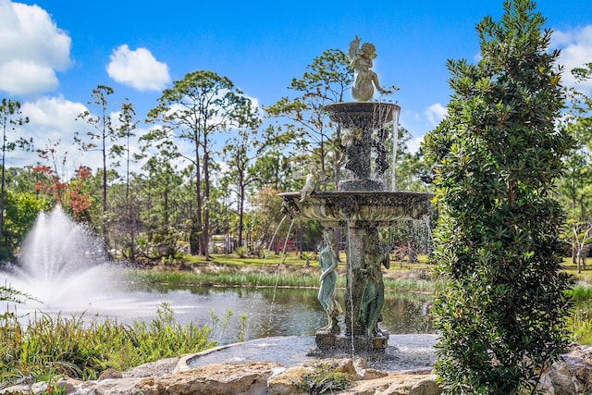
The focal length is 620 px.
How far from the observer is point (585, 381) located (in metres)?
6.65

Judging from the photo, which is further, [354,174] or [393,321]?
[393,321]

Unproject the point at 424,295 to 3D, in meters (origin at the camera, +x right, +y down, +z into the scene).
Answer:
(4.51, 3.45, 21.69)

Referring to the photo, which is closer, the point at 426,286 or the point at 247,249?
the point at 426,286

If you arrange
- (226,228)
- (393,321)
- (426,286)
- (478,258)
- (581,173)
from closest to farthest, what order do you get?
1. (478,258)
2. (393,321)
3. (426,286)
4. (581,173)
5. (226,228)

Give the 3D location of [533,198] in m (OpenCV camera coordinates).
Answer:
(1.90, 0.01, 4.94)

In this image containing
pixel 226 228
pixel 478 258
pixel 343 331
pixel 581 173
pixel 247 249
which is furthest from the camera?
pixel 226 228

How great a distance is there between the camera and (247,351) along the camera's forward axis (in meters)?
9.26

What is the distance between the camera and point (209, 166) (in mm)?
44406

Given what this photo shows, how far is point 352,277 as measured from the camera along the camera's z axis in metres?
9.21

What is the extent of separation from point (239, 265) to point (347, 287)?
22.0 metres

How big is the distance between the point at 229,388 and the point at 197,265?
84.5ft

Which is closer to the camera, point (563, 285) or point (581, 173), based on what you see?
point (563, 285)

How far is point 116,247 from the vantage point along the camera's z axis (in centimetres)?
3584

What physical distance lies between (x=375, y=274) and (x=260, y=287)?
1599 centimetres

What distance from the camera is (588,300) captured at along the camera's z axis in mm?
19562

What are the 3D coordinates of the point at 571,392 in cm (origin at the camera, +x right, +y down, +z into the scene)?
(273, 193, 611)

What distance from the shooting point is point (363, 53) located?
32.6 feet

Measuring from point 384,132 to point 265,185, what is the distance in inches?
1367

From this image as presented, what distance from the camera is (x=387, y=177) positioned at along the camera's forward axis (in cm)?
1033

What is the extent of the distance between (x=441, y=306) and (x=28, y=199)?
3521cm

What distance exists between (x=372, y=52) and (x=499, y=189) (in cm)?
560

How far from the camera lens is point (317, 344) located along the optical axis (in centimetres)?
930
